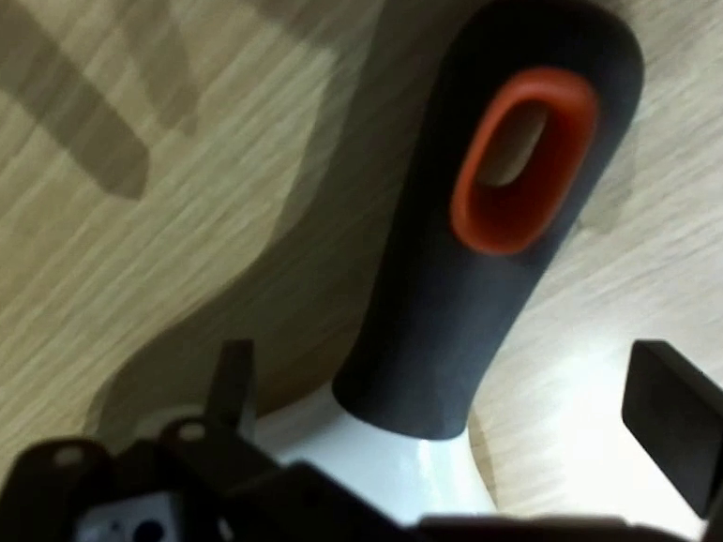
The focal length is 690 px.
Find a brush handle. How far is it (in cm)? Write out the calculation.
Pixel: (463, 266)
Opposite edges: (360, 418), (585, 2)
Apparent span = √((585 − 360)² + (418 − 2)²) = 473 px
Real span ≈ 10.6 cm
Depth = focal length × real span / apparent span = 690 × 10.6 / 473 = 15.5 cm
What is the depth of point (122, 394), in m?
0.234
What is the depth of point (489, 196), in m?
0.142
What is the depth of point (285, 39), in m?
0.152
